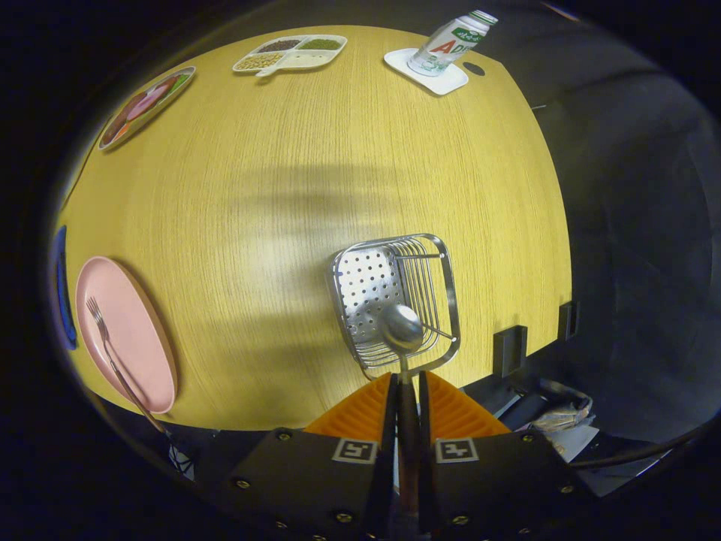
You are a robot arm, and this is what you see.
**Question:** If you measured straight from the light wood-grain table at pixel (x=317, y=172) to the point at (x=250, y=321) with a ruler, what would you get (centimeters)? Format: JSON
**Answer:** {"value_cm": 19}

**Question:** How far from the point at (x=596, y=181) is the point at (x=346, y=366) (centimeters)? Format: JSON
**Answer:** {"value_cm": 75}

**Question:** The light wood-grain table at pixel (x=317, y=172) and the point at (x=452, y=417): which of them is farther from the lens? Format: JSON
**Answer:** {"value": "light wood-grain table at pixel (x=317, y=172)"}

**Question:** Checking: how far is the point at (x=482, y=418) from the point at (x=558, y=339) (centimeters)? Format: JSON
**Answer:** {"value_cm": 41}

**Question:** Guess how far the point at (x=346, y=366) is from the lens. Use centimeters. Format: JSON
**Answer:** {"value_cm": 25}

**Question:** What's the range from the camera to the point at (x=596, y=181) (centimeters)? Format: JSON
**Answer:** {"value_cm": 36}

**Question:** What's the depth to the point at (x=482, y=418) (centimeters)? Format: JSON
**Answer:** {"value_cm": 8}

**Question:** Find the distance between the point at (x=558, y=339) and the camera. Use centimeters. Format: JSON
**Answer:** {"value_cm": 32}

